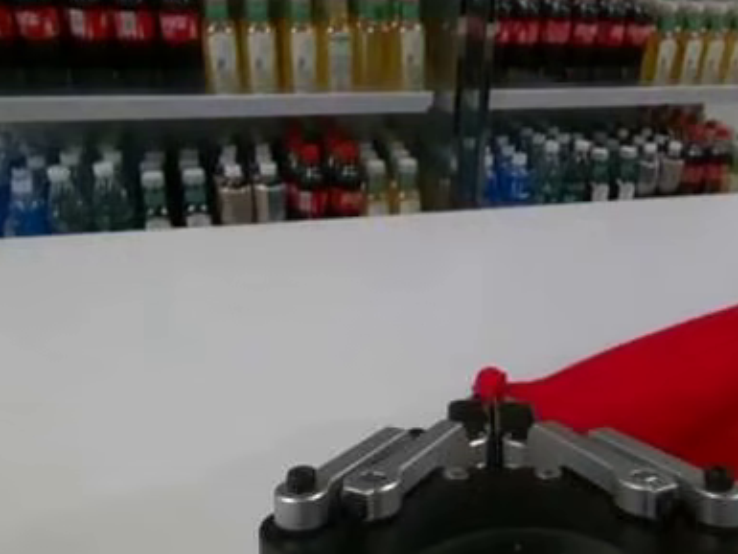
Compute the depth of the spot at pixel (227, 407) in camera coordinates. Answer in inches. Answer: 12.1 inches.
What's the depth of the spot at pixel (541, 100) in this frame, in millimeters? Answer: 1339 millimeters.
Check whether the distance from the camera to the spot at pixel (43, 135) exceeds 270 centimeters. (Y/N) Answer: N.
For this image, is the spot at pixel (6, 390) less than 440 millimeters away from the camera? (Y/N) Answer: Y.
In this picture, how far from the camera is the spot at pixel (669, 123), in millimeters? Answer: 1600 millimeters.
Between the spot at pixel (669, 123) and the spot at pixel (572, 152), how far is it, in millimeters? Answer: 375 millimeters.
